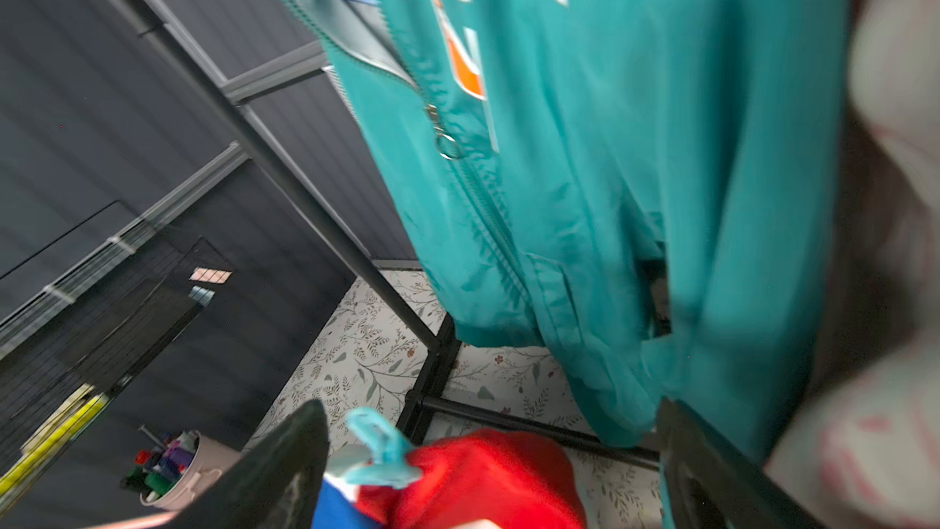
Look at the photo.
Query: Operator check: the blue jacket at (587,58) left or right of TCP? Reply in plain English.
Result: For alignment with the blue jacket at (587,58), the direction of travel is right.
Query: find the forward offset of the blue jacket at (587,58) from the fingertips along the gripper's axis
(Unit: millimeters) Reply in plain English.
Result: The approach-axis offset between the TCP and the blue jacket at (587,58) is 64 mm.
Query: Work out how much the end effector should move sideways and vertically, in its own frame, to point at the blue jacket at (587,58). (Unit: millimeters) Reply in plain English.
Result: The alignment correction needed for the blue jacket at (587,58) in the gripper frame is 28 mm right and 78 mm up.
